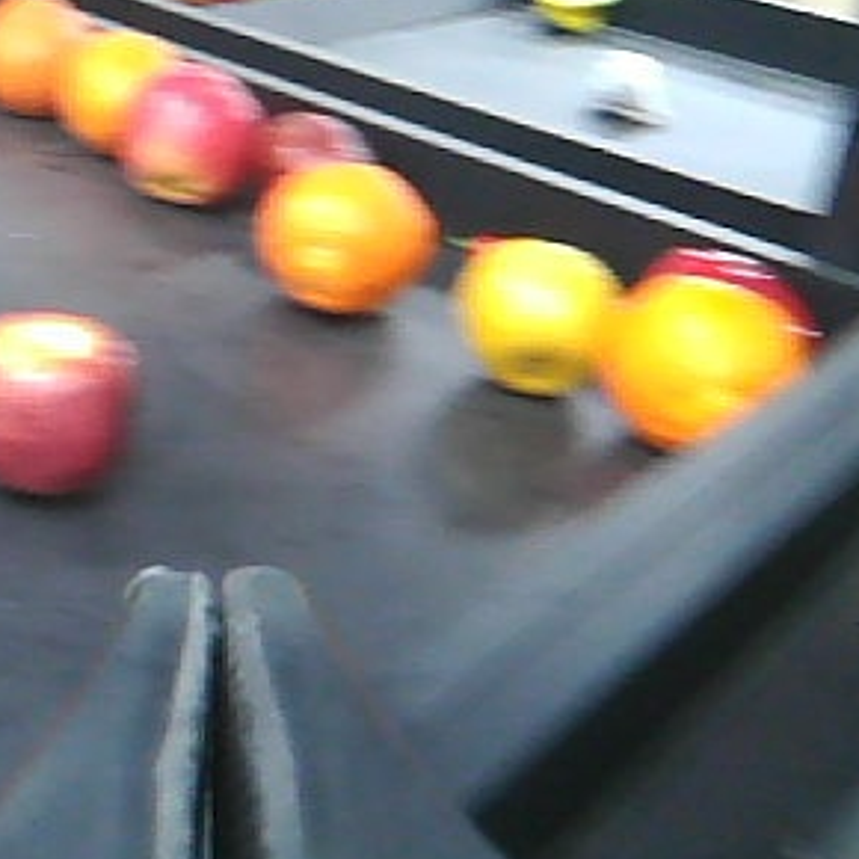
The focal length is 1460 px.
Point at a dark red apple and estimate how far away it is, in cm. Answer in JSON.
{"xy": [199, 125], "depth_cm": 98.9}
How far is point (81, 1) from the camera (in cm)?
134.4
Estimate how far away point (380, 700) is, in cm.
44.5
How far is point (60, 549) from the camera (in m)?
0.617
